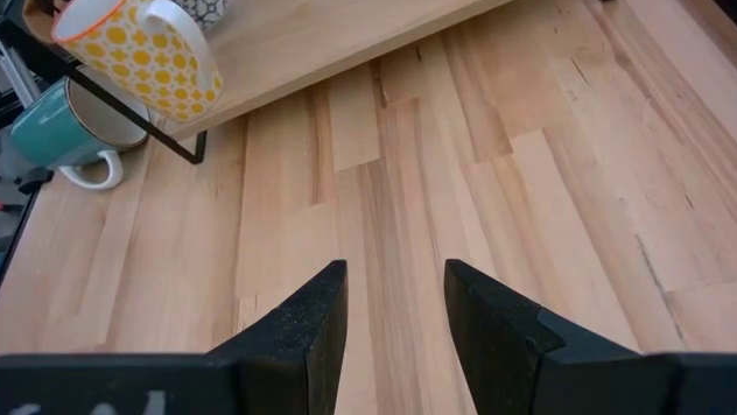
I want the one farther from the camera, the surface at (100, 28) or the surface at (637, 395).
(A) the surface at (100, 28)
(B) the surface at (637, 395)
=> (A) the surface at (100, 28)
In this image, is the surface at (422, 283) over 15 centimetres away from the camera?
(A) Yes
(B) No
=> (A) Yes
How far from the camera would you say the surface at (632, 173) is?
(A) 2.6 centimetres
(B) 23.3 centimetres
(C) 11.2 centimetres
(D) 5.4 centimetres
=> (B) 23.3 centimetres
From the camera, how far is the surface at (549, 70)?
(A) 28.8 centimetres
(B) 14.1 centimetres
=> (A) 28.8 centimetres
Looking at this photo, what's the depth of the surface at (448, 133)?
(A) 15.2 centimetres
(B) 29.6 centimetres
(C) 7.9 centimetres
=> (B) 29.6 centimetres
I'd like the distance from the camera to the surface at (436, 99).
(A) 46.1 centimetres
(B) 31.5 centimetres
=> (B) 31.5 centimetres
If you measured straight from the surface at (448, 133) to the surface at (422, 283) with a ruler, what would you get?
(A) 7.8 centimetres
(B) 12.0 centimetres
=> (B) 12.0 centimetres
